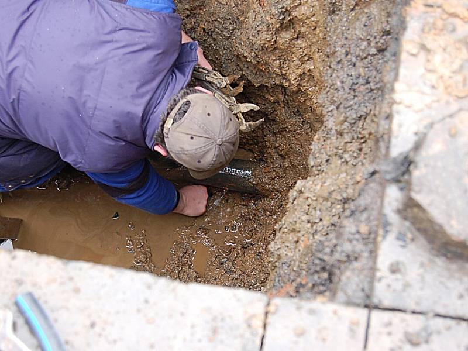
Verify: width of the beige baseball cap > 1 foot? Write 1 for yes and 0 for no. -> 0
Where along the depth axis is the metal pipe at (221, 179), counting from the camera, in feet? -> 7.1 feet.
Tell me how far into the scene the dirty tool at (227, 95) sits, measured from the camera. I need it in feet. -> That's 6.0 feet.
